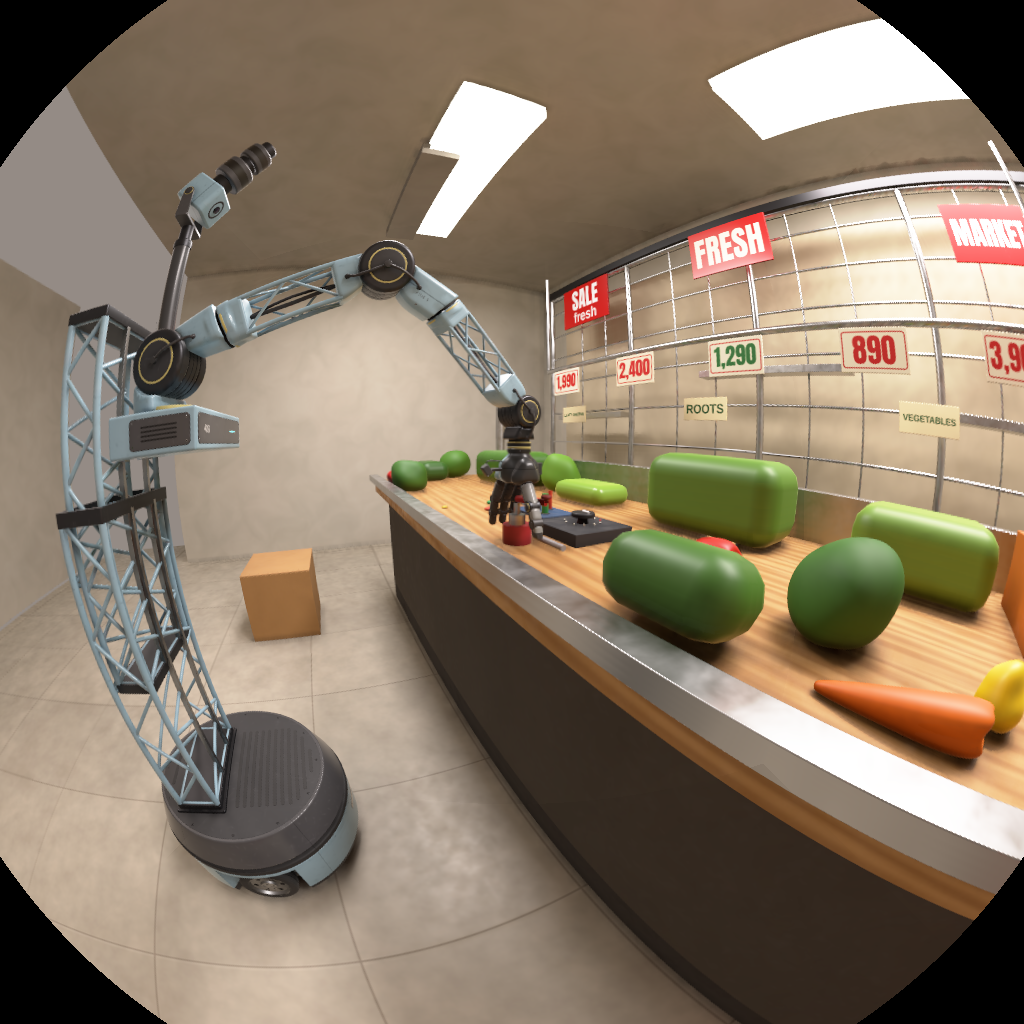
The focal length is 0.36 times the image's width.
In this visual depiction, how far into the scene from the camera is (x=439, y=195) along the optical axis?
2031 mm

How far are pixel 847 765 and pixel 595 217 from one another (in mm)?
3616

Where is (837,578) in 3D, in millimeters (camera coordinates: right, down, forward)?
(418, 85, 343)

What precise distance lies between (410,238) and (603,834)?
3.875 metres

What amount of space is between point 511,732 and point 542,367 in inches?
173.62

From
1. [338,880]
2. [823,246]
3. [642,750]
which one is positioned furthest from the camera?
[823,246]

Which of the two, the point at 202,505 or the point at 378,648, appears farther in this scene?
the point at 202,505

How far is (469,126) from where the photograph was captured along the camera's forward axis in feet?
4.272

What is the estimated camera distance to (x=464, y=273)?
3.730 metres

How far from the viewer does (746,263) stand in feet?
4.682

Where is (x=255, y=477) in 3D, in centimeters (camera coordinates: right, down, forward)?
(-266.9, -35.9, 322.6)

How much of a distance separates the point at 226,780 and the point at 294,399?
3613 millimetres

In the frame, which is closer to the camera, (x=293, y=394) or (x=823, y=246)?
(x=823, y=246)

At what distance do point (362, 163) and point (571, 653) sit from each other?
3.029 metres

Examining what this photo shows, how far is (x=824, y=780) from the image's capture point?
0.158 metres

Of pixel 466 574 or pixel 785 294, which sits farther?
pixel 785 294

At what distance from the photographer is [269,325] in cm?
54.3

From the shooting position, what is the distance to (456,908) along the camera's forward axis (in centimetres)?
56.3

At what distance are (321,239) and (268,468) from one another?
236.8cm

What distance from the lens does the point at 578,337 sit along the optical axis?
3.295 meters

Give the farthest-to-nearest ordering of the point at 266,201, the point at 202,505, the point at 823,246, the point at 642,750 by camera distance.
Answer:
1. the point at 202,505
2. the point at 266,201
3. the point at 823,246
4. the point at 642,750

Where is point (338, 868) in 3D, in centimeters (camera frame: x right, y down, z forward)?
(-48.0, 98.5, 60.6)

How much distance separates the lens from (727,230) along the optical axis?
1453 millimetres
